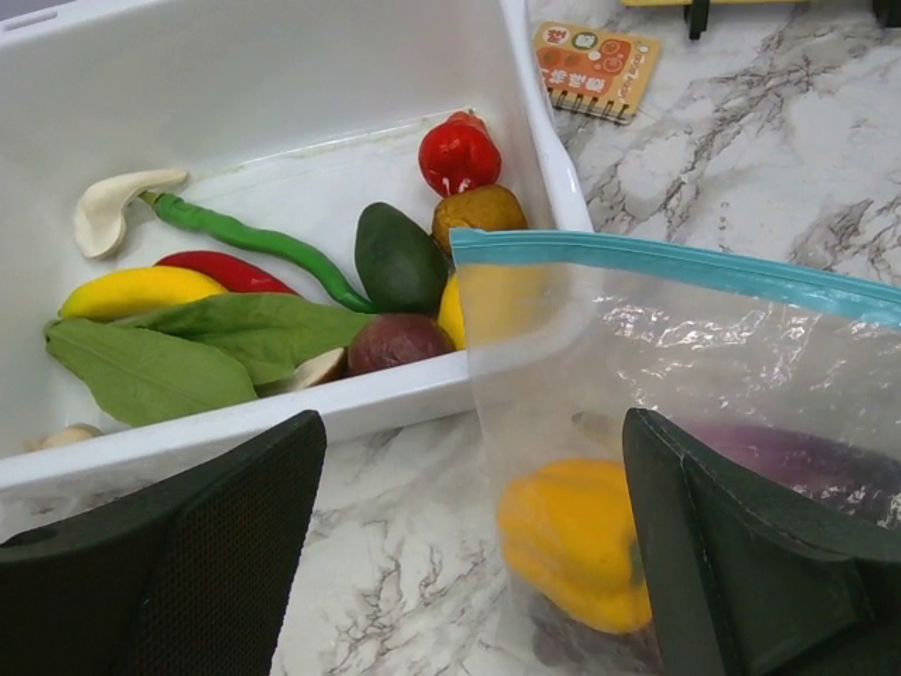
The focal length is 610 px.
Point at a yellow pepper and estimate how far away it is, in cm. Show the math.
Pixel: (565, 517)
Edge pixels: (554, 463), (584, 622)
Apparent size = √((584 − 554)² + (622 − 463)²) = 162 px
True size ≈ 7.2 cm
Distance = focal length × true size / apparent size = 610 × 7.2 / 162 = 27.1 cm
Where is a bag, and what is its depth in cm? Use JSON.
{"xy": [834, 380], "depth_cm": 23.2}
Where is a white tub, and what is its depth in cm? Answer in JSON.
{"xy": [292, 92], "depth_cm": 46.6}
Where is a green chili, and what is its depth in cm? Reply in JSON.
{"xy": [187, 217], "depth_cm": 48.4}
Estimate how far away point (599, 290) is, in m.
0.239
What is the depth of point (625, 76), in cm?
48.5
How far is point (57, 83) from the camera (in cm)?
42.6
